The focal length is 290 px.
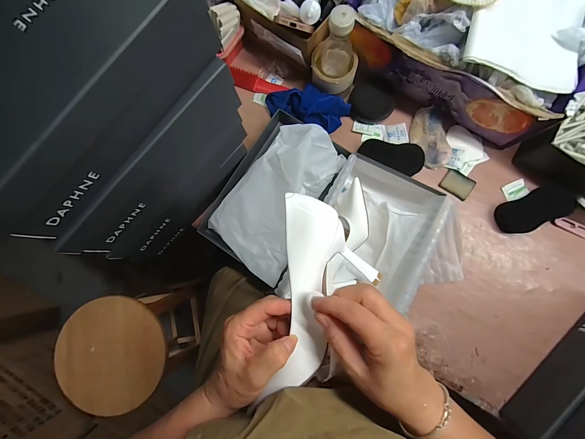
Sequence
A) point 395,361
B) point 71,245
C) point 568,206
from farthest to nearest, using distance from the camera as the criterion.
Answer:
1. point 568,206
2. point 71,245
3. point 395,361

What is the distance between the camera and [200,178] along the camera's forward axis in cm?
49.3

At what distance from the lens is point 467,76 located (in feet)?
1.518

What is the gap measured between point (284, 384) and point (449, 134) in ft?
1.889

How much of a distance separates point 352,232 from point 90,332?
0.691 meters

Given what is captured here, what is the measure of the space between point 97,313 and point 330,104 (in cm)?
74.8

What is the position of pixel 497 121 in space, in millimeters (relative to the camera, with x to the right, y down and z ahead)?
(369, -177, 515)

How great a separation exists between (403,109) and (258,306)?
1.719ft

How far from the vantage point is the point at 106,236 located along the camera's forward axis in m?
0.392

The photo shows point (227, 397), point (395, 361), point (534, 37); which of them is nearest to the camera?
point (395, 361)

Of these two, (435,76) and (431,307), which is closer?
(435,76)

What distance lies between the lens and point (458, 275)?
0.538m

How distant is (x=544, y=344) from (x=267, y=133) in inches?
26.13

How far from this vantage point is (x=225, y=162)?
533 mm

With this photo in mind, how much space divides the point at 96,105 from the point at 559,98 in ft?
2.136

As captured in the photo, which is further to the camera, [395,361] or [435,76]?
[435,76]

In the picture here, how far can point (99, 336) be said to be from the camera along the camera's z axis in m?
0.708

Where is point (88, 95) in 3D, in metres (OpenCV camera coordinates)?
(-0.179, -0.108, 0.250)

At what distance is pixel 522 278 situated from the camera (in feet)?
1.815

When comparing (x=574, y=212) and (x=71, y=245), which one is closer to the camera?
(x=71, y=245)

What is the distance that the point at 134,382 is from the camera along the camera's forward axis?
67.6 cm

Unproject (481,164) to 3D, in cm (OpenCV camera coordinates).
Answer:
(38.4, -11.2, 58.0)

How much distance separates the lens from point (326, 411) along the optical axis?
10.23 inches
